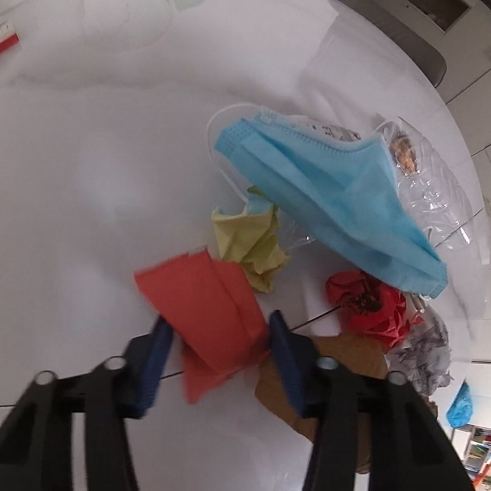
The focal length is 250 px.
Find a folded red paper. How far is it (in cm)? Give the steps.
Pixel: (208, 302)
Edges: (176, 332), (255, 298)
Span in the image = sqrt((255 - 176)^2 + (332 - 298)^2) = 86 px
Actual span ≈ 3.9 cm
Distance from the camera = focal length * actual span / span in the image = 250 * 3.9 / 86 = 11.3 cm
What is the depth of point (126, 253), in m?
0.125
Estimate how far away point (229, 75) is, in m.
0.163
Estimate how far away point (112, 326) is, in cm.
11.7
